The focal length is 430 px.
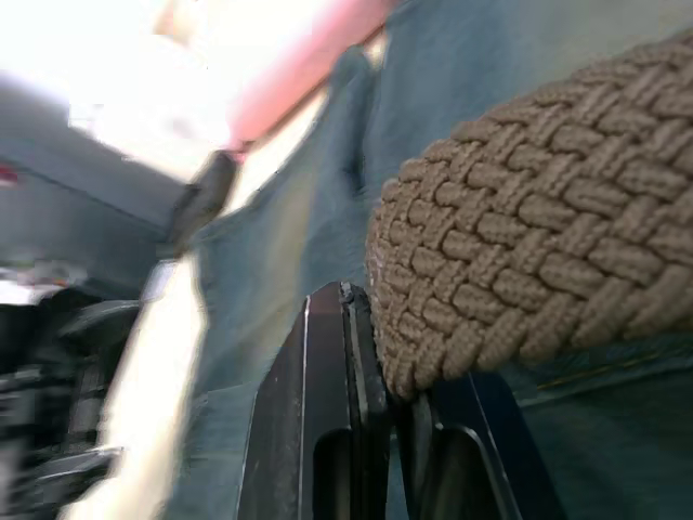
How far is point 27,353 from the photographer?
213 mm

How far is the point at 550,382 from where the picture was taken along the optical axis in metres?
0.11

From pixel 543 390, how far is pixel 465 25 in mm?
215

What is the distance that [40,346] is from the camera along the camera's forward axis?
21.8 cm

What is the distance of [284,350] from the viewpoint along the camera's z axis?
0.07 m

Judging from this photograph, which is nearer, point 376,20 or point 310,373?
point 310,373

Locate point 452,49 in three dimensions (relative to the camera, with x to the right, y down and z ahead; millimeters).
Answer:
(62, -121, 246)

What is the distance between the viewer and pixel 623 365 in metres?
0.10

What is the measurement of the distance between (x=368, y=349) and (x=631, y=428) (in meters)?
0.08

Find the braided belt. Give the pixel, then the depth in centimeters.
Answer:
(541,270), 5.3 centimeters

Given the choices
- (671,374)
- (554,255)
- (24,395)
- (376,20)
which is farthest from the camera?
(376,20)

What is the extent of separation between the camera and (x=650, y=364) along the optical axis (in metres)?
0.10

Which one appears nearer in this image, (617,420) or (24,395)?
(617,420)

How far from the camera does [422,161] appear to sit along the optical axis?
0.228 ft

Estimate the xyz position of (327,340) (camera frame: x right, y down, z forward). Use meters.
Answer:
(-0.003, 0.013, 0.066)

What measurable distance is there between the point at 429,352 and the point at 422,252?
0.01m

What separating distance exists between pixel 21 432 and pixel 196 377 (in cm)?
15.1

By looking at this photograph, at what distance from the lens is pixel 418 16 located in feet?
0.95
